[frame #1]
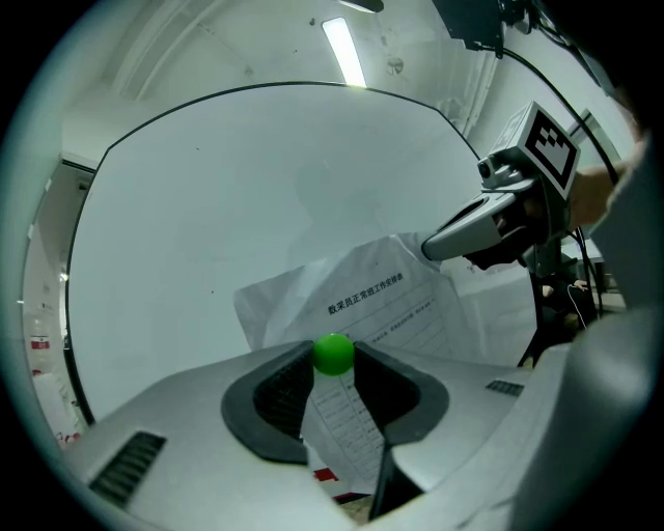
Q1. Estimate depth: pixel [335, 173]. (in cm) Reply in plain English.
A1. Pixel [335, 173] has a depth from the camera of 17.2 centimeters.

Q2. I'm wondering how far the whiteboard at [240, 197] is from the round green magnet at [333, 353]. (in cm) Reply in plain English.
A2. As the crow flies, the round green magnet at [333, 353] to the whiteboard at [240, 197] is 17.3 centimeters.

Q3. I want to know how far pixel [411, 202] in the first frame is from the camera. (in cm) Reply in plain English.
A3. The camera sees pixel [411, 202] in the first frame at a depth of 18.5 centimeters.

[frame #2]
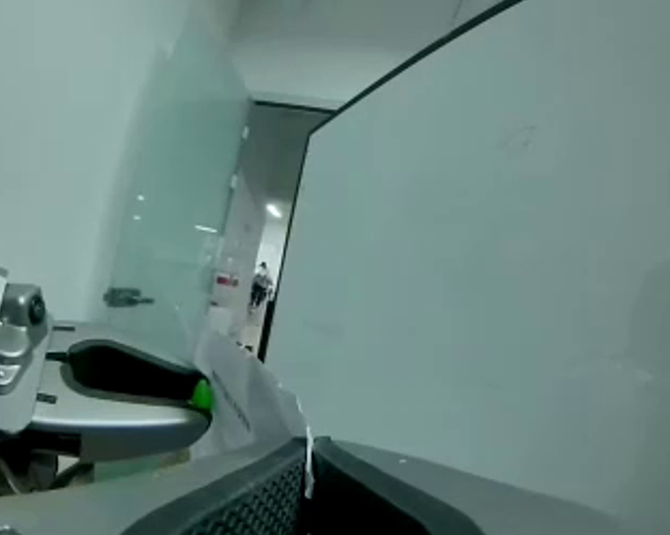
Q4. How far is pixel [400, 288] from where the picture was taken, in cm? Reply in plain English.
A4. From the lens, pixel [400, 288] is about 50.5 centimeters away.

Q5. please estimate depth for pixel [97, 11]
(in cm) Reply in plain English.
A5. Pixel [97, 11] sits 88.1 centimeters from the camera.

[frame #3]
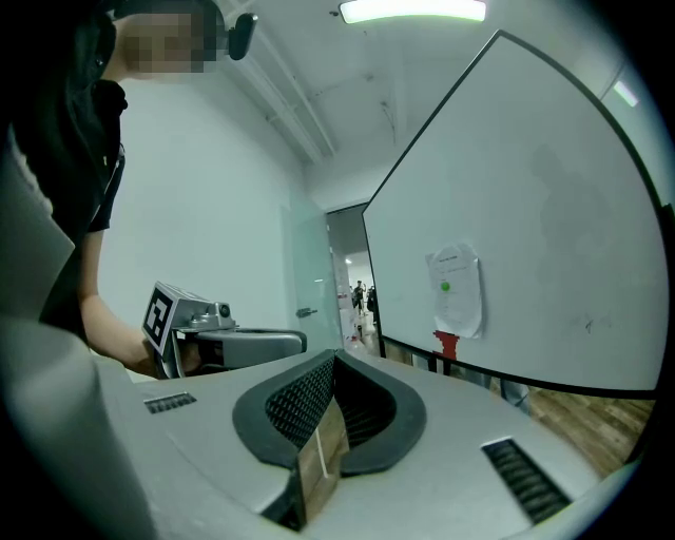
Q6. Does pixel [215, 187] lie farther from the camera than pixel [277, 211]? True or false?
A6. false

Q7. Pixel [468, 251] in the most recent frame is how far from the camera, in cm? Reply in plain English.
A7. Looking through the camera, pixel [468, 251] in the most recent frame is about 38.9 centimeters away.

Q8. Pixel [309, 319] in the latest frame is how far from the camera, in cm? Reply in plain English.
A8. Pixel [309, 319] in the latest frame appears at a camera distance of 139.1 centimeters.

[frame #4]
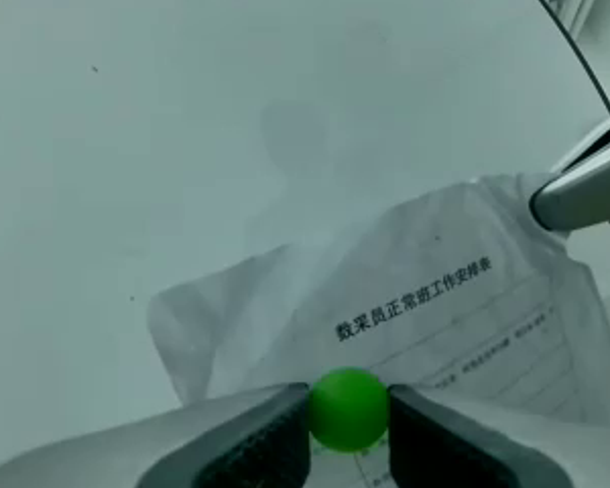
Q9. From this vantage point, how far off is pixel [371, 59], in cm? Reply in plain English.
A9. Along the camera's viewing axis, pixel [371, 59] is 30.0 centimeters out.

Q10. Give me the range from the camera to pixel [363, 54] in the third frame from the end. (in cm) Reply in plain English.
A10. Pixel [363, 54] in the third frame from the end is at a depth of 195.0 centimeters.

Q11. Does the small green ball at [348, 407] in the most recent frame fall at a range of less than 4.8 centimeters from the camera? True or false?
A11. false

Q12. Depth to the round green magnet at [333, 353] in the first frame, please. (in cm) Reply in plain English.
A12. The round green magnet at [333, 353] in the first frame appears at a camera distance of 10.4 centimeters.

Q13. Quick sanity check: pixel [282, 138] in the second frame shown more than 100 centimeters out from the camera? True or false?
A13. true

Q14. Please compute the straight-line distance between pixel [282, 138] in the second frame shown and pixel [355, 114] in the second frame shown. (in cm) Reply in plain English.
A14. The straight-line distance between pixel [282, 138] in the second frame shown and pixel [355, 114] in the second frame shown is 165.9 centimeters.

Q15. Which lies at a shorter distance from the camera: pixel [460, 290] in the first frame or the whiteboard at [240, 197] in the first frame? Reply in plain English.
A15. Of pixel [460, 290] in the first frame and the whiteboard at [240, 197] in the first frame, the shallower in depth is the whiteboard at [240, 197] in the first frame.

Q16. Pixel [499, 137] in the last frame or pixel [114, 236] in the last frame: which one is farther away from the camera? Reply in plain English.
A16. Of pixel [499, 137] in the last frame and pixel [114, 236] in the last frame, the camera is farther from pixel [499, 137] in the last frame.

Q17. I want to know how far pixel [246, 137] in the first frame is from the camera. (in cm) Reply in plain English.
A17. Looking through the camera, pixel [246, 137] in the first frame is about 16.4 centimeters away.

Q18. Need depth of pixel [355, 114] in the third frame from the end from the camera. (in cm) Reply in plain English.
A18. From the look of it, pixel [355, 114] in the third frame from the end is 75.4 centimeters from the camera.

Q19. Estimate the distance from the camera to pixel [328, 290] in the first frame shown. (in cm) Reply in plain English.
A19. From the lens, pixel [328, 290] in the first frame shown is about 13.7 centimeters away.

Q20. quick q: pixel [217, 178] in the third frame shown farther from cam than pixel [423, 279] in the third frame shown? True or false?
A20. true

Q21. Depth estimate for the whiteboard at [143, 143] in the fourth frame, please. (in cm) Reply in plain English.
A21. The whiteboard at [143, 143] in the fourth frame sits 25.4 centimeters from the camera.

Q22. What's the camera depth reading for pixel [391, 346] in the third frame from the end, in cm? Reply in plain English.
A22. Pixel [391, 346] in the third frame from the end sits 49.3 centimeters from the camera.

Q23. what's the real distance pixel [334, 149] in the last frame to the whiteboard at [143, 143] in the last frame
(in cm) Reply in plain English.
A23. The segment joining pixel [334, 149] in the last frame and the whiteboard at [143, 143] in the last frame has a length of 17.2 centimeters.

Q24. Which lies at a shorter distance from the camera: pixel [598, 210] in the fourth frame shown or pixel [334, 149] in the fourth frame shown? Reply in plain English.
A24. Between pixel [598, 210] in the fourth frame shown and pixel [334, 149] in the fourth frame shown, the one closer to the camera is pixel [598, 210] in the fourth frame shown.

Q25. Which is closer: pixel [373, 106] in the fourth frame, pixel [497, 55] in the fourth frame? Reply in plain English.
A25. In the depth comparison of pixel [373, 106] in the fourth frame and pixel [497, 55] in the fourth frame, the closer one is pixel [373, 106] in the fourth frame.

